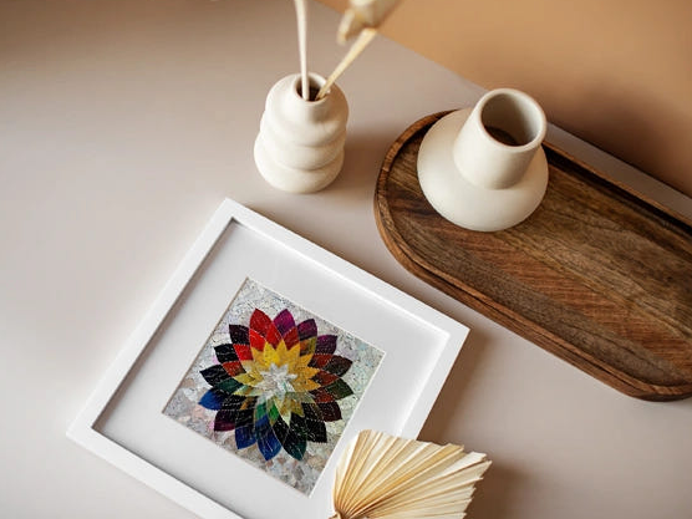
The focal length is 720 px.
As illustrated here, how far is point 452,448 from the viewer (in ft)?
2.41

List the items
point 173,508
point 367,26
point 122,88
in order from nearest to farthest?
1. point 367,26
2. point 173,508
3. point 122,88

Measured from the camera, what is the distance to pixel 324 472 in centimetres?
74

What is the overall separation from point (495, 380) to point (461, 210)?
193 millimetres

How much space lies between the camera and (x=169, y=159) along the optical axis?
85 centimetres

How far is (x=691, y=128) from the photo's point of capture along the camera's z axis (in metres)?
0.82

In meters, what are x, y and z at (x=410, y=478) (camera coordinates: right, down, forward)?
(0.06, 0.21, 0.71)

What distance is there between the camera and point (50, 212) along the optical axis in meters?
0.81

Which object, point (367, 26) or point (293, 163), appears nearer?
point (367, 26)

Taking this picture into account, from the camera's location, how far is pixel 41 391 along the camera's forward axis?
29.6 inches

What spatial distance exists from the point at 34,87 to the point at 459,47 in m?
0.52

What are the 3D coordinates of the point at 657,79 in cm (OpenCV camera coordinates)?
(34, -19, 78)

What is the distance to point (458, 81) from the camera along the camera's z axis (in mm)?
916

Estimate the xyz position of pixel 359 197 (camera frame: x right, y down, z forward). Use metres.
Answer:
(0.02, -0.07, 0.85)

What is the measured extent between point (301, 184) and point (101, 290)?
250mm

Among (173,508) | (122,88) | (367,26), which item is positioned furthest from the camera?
(122,88)

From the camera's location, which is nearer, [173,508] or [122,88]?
[173,508]

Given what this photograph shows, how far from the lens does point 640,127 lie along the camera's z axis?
85 cm

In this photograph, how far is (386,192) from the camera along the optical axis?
82 cm

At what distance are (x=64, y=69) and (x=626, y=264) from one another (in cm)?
70

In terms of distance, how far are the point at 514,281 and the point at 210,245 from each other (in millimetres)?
340

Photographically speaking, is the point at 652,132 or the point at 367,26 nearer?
the point at 367,26

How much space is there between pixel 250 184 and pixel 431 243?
221mm
